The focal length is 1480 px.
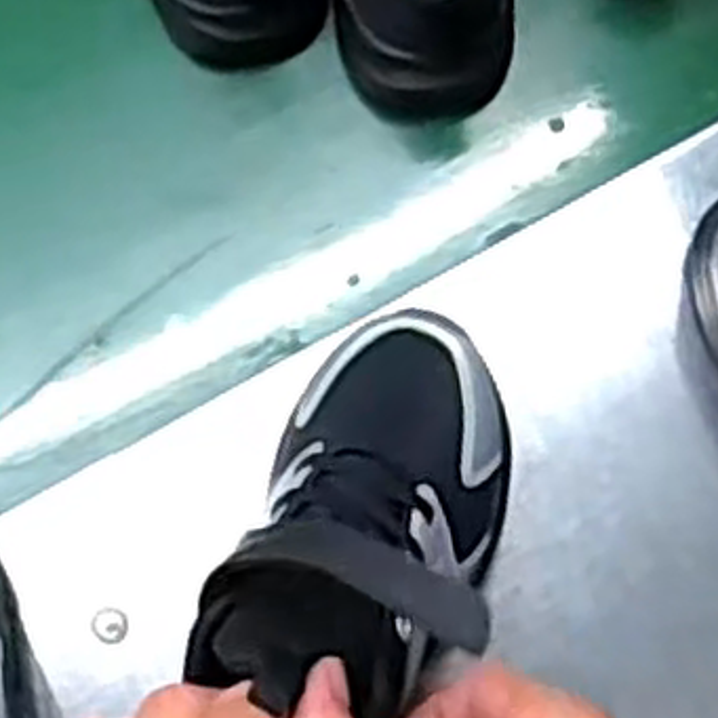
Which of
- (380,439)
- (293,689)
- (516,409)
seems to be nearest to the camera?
(293,689)

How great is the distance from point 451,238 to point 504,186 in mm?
32

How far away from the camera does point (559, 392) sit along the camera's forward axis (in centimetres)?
57.2

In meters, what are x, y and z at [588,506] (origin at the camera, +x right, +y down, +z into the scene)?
(0.086, 0.055, 0.558)

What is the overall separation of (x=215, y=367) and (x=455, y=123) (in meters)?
0.143

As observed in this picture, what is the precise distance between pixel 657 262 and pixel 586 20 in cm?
11.4

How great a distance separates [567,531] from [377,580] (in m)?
0.136

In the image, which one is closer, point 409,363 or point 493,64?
point 409,363

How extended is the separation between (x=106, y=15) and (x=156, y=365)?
0.160 meters

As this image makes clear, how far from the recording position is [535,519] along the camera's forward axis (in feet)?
1.829

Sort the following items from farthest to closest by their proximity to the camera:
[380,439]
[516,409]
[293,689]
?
[516,409] > [380,439] > [293,689]

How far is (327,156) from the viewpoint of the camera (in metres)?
0.628

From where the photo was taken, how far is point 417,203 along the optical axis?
61.2 cm

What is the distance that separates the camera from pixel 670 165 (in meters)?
0.592

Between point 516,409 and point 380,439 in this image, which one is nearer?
point 380,439

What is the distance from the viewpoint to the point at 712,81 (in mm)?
612

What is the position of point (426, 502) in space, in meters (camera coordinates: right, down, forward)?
(0.023, 0.049, 0.506)

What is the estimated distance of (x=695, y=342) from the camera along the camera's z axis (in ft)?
1.884

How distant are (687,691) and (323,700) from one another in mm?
161

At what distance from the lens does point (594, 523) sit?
1.824ft

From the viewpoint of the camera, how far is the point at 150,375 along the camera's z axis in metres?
0.593

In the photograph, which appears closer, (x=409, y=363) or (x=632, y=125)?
(x=409, y=363)

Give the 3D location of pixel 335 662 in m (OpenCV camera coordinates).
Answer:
(-0.007, 0.094, 0.462)
